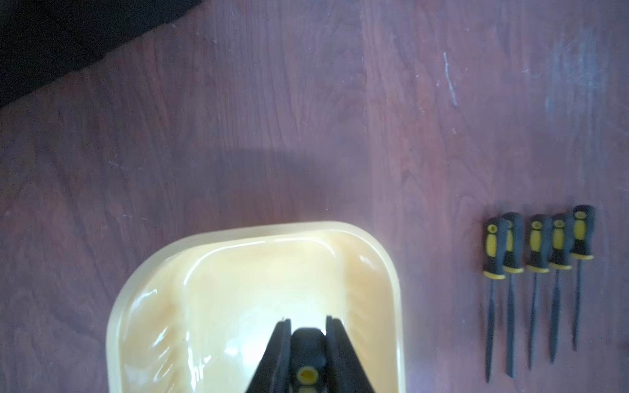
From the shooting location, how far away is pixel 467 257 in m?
0.239

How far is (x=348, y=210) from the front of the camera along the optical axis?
0.678ft

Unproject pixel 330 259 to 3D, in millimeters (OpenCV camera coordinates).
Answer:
(19, 48, 200)

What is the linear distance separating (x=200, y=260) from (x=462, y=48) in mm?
322

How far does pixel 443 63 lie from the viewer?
0.751ft

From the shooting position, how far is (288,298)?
0.191 metres

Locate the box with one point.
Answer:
(273, 230)

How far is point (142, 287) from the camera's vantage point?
0.114m

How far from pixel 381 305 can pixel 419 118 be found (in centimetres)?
17.3

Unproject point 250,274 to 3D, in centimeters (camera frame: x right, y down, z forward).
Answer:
(-4.9, 5.6, 18.3)

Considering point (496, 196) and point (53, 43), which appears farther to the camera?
point (496, 196)

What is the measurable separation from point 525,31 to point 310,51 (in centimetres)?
26.0

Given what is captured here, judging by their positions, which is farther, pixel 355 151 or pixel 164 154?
pixel 355 151

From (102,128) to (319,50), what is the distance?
18.3 centimetres

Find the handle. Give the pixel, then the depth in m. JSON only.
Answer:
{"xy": [308, 353], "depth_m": 0.073}

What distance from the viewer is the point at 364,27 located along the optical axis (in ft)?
0.684

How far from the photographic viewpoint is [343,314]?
0.669 feet

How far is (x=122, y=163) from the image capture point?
16.5 centimetres

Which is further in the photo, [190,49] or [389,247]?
[389,247]
